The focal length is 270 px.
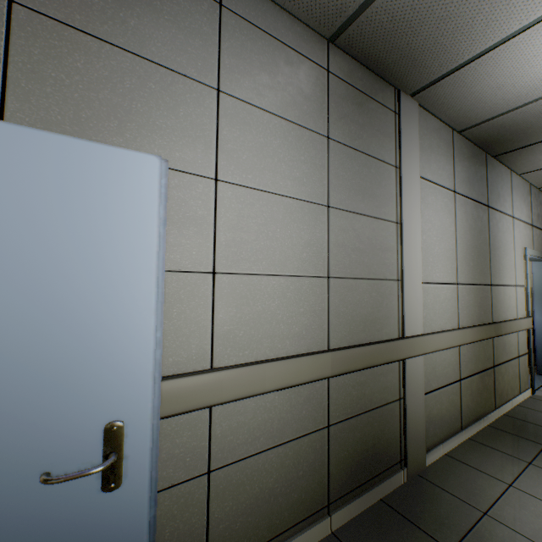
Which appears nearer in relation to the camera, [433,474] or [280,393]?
[280,393]

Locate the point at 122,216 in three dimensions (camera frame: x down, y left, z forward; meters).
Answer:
(-0.20, 0.54, 0.98)

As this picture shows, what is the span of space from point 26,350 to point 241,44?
5.85 ft

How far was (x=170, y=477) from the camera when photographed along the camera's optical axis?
123 cm

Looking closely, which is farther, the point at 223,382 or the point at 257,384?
the point at 257,384

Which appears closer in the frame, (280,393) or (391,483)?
(280,393)

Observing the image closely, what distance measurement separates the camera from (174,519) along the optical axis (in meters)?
1.23

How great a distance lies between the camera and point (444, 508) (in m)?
1.92

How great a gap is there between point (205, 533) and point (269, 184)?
1831 mm

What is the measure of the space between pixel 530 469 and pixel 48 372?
11.8ft

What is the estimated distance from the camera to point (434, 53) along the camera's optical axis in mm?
2010

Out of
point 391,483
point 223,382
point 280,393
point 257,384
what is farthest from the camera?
point 391,483

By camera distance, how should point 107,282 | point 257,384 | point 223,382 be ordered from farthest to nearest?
point 257,384 → point 223,382 → point 107,282

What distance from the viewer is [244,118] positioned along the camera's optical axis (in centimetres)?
153

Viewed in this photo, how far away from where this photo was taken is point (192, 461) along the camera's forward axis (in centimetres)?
129

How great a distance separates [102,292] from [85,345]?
180mm

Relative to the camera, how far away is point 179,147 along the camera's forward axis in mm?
1316

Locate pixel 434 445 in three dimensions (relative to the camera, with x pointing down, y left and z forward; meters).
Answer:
(1.61, -1.50, 2.49)

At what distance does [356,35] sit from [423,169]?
4.30 ft

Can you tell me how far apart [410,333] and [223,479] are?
1.78 m

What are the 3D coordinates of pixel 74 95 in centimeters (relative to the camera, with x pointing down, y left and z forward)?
(-71, 79, 109)

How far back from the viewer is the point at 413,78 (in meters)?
2.25

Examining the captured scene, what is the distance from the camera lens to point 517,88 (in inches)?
92.5
